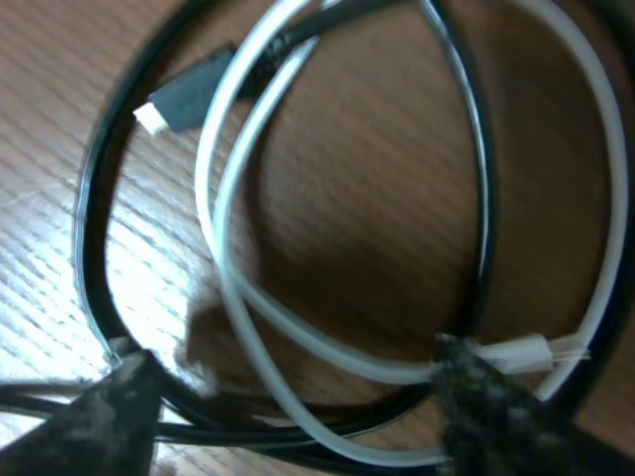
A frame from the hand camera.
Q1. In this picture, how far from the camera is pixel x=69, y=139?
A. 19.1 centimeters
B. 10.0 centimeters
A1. B. 10.0 centimeters

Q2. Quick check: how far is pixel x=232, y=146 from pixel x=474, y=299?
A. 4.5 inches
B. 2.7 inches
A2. B. 2.7 inches

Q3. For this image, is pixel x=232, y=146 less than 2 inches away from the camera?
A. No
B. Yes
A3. A. No

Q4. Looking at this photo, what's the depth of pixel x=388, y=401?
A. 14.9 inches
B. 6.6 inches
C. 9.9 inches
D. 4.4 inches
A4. D. 4.4 inches

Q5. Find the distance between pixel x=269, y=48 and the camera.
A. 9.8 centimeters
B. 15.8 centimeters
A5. A. 9.8 centimeters

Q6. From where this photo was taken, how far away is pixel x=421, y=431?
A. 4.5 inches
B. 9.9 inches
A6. A. 4.5 inches

